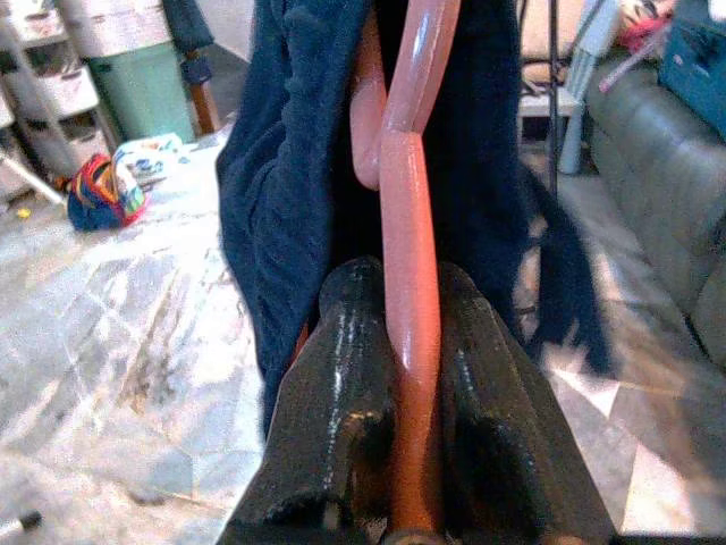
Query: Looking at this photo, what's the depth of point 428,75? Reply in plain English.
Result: Looks like 0.076 m.
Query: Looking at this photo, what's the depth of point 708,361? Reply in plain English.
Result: Looks like 1.007 m.
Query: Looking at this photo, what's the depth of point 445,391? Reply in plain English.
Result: Looks like 0.063 m.
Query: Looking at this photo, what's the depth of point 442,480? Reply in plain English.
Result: Looks like 0.062 m.
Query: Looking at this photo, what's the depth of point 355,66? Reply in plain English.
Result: Looks like 0.091 m.
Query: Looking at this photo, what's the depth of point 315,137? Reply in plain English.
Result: Looks like 0.100 m.
